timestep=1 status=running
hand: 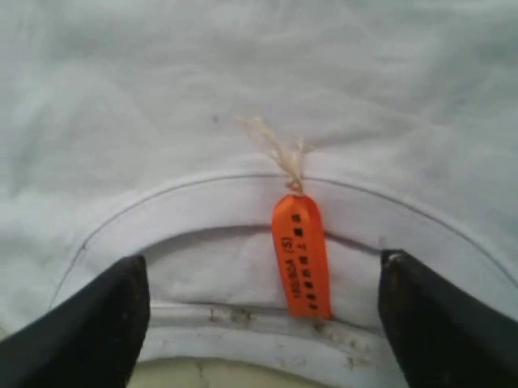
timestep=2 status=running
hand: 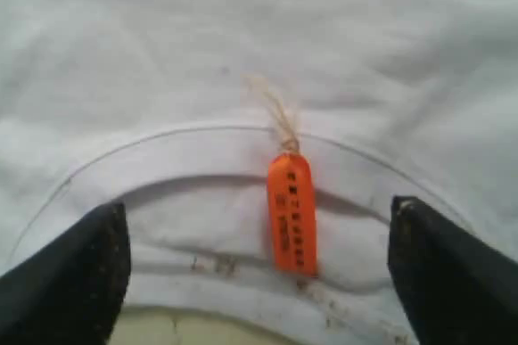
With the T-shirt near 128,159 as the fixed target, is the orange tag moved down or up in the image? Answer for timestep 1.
Up.
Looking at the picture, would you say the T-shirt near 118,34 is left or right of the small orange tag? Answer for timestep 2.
Left.
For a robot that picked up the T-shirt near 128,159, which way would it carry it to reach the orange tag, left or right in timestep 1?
Right.
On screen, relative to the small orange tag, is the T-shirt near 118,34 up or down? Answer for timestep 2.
Up.
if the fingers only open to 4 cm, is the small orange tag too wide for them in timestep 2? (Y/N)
N.
